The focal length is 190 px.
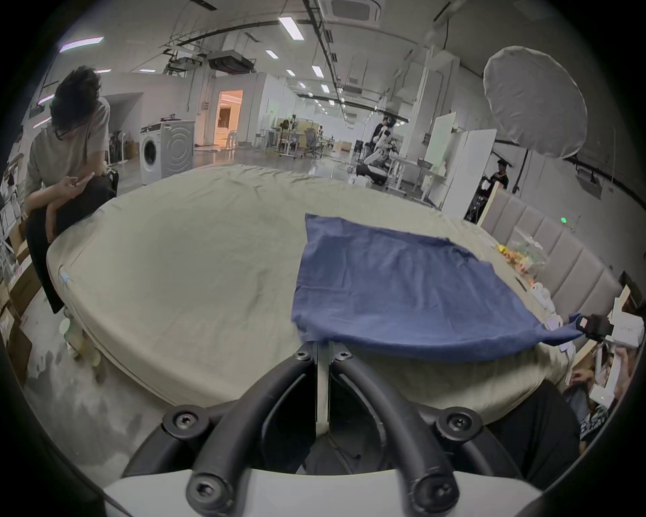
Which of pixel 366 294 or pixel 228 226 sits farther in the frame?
pixel 228 226

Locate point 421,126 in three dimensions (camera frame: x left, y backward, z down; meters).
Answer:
(-2.867, -4.256, -3.899)

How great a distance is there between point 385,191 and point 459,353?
3.77m

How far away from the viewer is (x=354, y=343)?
0.20 meters

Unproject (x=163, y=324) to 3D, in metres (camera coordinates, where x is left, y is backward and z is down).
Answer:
(0.209, -0.183, 0.085)

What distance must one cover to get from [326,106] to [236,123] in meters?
3.29

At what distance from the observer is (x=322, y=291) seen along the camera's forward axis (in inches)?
11.59

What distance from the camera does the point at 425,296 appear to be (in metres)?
0.33

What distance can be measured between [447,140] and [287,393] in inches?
179.66

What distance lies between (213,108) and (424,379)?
8.08m

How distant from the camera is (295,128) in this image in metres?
5.28

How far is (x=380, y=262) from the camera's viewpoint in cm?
39.6

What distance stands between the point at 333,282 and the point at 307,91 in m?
8.03

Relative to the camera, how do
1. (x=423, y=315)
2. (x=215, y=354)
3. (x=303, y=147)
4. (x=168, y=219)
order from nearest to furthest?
(x=215, y=354) → (x=423, y=315) → (x=168, y=219) → (x=303, y=147)

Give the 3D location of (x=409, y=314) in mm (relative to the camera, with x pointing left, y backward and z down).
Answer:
(-142, -288, 91)

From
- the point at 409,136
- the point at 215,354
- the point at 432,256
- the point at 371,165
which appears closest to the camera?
the point at 215,354

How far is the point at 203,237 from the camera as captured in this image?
35.5cm

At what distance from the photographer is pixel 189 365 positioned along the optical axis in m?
0.16

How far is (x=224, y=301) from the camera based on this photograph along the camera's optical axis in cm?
24.4

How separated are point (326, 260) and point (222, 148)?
6.50 m

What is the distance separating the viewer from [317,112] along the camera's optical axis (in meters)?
5.63

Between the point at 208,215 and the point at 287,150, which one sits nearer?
the point at 208,215

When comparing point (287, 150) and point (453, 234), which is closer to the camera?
point (453, 234)
